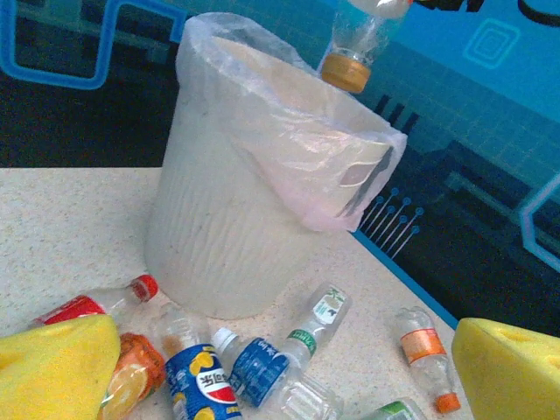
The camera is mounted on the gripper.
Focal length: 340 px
- Starting from the plastic bottles at pixel (258, 368), which way in the image do you go to reach the bin at pixel (211, 227): up or down?
= up
- From the plastic bottles at pixel (258, 368), is the gripper toward the left or right edge of the image?
= right
- Are the jaws located right of the bin at pixel (211, 227) in this frame? Answer yes or no.
= Yes
- With a forward move of 11 inches, do the fingertips end up beyond where they'd be level with the plastic bottles at pixel (258, 368)? Answer yes or no.
= Yes
- If we drive the gripper forward 20 inches, do the fingertips go past the point where they'd be even with the bin at pixel (211, 227)? Answer yes or no.
= Yes
